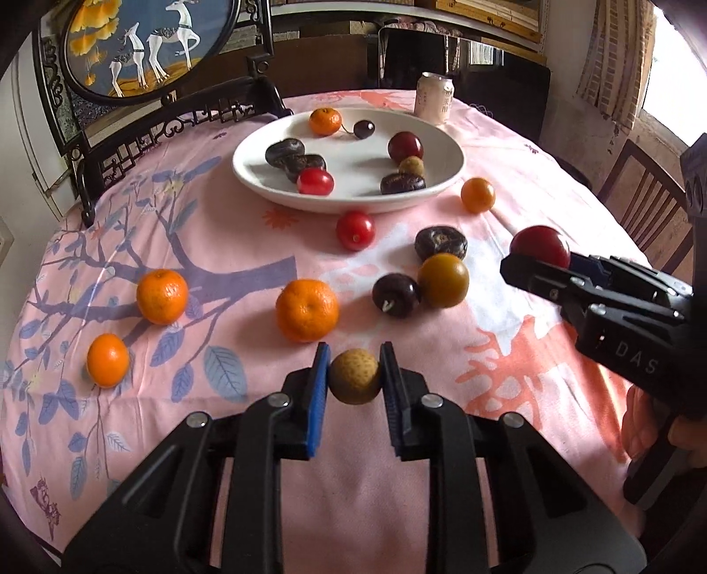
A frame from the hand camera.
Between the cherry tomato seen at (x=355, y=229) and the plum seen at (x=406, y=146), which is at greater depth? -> plum
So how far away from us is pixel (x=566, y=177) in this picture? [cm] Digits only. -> 31.4
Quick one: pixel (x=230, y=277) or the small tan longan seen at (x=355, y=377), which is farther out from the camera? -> pixel (x=230, y=277)
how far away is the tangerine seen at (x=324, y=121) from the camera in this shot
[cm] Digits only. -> 31.8
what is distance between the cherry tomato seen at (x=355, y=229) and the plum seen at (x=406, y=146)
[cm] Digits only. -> 13.4
